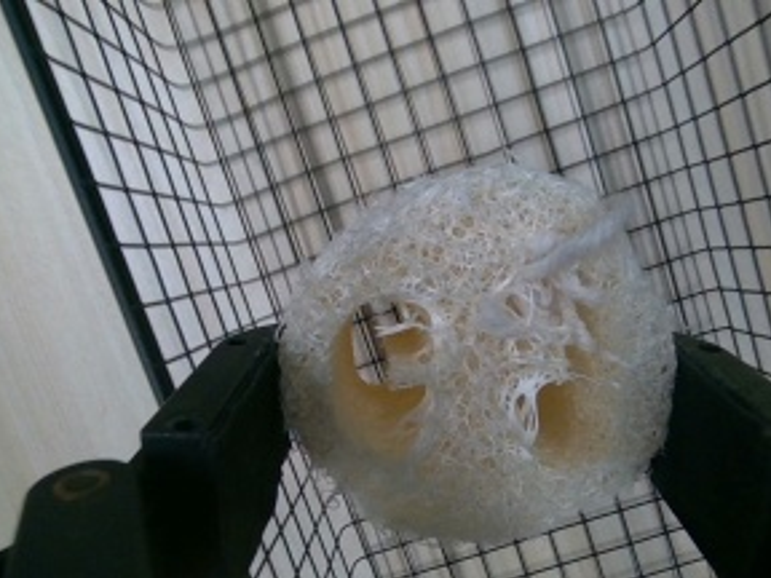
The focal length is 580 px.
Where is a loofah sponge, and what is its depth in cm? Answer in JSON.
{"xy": [480, 287], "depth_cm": 7.0}
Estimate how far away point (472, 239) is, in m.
0.069
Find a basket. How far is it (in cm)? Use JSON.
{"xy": [247, 113], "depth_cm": 19.0}
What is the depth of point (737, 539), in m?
0.072
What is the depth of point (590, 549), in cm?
20.8
